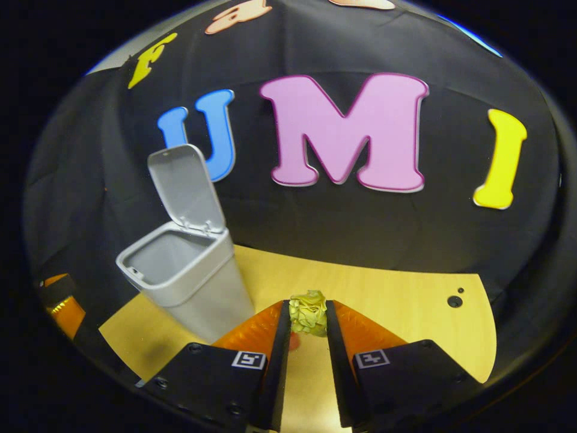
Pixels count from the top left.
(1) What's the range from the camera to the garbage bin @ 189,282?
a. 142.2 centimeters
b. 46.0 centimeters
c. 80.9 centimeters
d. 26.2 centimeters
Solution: d
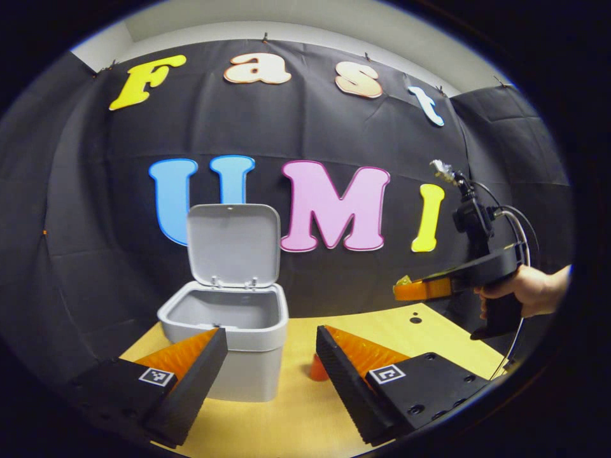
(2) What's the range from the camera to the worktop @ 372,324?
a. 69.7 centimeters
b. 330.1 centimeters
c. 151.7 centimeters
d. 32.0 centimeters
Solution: a
